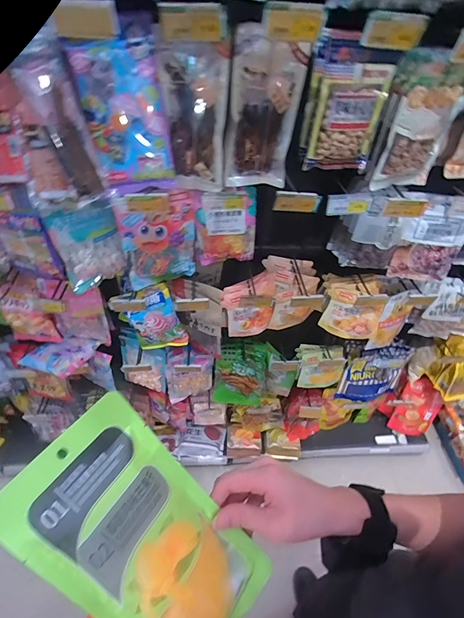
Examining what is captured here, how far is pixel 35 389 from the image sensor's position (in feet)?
3.940

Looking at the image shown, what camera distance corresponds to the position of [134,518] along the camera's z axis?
11.48 inches

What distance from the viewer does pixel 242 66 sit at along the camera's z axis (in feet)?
2.007

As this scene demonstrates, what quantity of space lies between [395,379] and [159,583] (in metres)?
1.258

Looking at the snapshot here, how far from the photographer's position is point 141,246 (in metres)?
0.789

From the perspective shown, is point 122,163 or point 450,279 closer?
point 122,163

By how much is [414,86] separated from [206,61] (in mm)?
373

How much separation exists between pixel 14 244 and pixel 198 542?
2.529 feet

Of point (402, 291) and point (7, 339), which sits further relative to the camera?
point (7, 339)

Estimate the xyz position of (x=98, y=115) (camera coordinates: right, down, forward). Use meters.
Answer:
(-0.245, -0.355, 0.616)

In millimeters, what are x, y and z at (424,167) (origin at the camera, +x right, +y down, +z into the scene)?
(423, -312, 727)

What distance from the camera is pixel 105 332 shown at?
1060 millimetres

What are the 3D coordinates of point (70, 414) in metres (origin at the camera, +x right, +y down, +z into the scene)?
(-0.621, 0.403, 1.333)

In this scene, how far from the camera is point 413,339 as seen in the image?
1.247m

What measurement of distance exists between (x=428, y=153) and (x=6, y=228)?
0.932m

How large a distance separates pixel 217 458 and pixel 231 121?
127.0 cm

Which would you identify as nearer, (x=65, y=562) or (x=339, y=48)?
(x=65, y=562)

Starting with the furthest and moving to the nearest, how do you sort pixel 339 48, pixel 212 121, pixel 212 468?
pixel 212 468 > pixel 212 121 > pixel 339 48

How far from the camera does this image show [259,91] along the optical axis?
63.4 centimetres

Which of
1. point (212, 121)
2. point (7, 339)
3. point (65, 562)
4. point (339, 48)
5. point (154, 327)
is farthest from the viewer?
point (7, 339)

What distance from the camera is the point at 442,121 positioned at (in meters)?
0.655

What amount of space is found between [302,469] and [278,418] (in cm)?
30.9

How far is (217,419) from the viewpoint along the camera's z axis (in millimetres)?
1430
